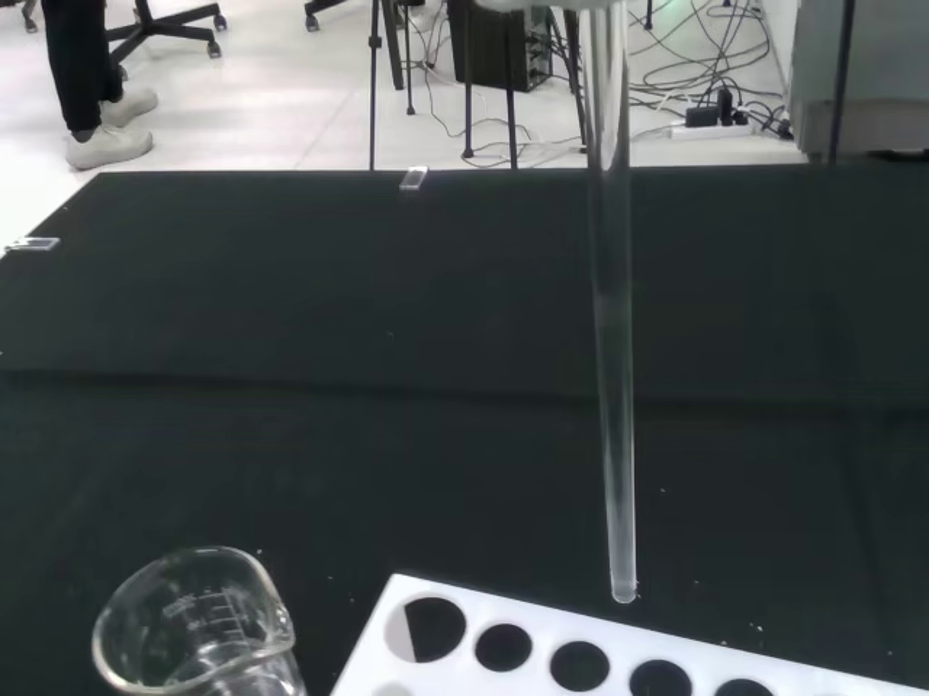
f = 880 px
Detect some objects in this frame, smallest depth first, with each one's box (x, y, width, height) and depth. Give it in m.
- white power strip: [332, 576, 596, 120]; 0.333 m
- glass beaker: [91, 547, 215, 149]; 0.391 m
- white power strip: [671, 125, 85, 16]; 2.599 m
- black power adapter: [717, 87, 16, 39]; 2.626 m
- black power adapter: [685, 106, 34, 22]; 2.634 m
- white shoe: [65, 125, 89, 45]; 2.780 m
- white shoe: [100, 88, 58, 40]; 2.967 m
- black tripod: [107, 0, 121, 64]; 3.426 m

